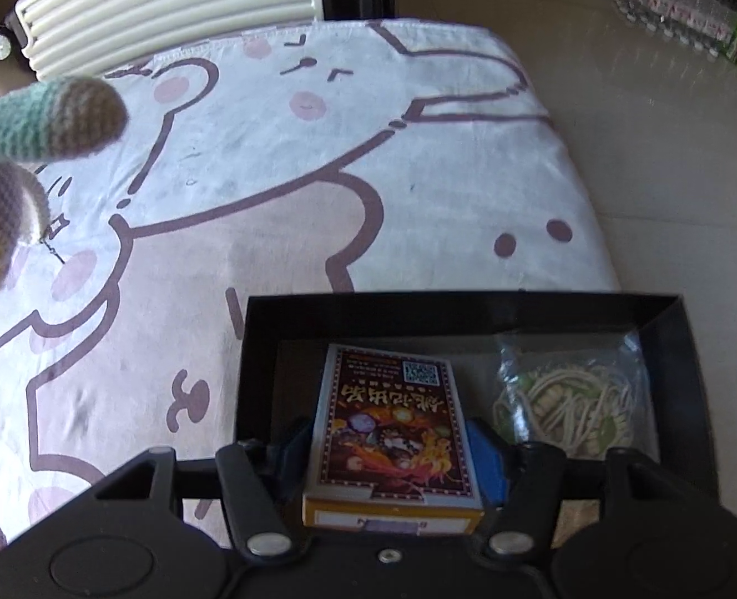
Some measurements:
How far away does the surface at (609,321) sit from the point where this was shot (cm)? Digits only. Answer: 18.7
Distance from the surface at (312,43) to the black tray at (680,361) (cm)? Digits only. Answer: 37.8
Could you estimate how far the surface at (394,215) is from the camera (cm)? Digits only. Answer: 23.7
